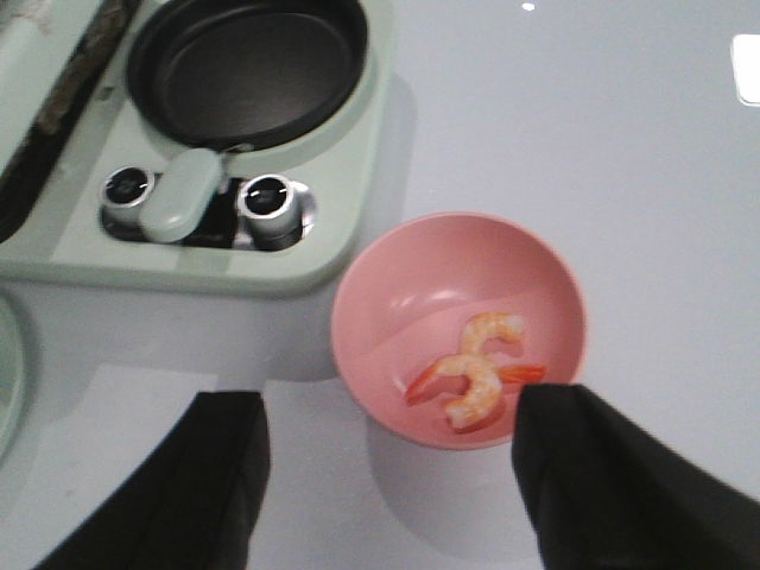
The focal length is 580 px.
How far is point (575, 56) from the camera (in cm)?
47.1
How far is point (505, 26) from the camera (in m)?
0.496
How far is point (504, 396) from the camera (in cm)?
32.4
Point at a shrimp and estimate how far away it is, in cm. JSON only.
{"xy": [483, 327], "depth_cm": 34.3}
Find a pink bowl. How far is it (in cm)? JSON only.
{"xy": [439, 270], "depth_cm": 35.2}
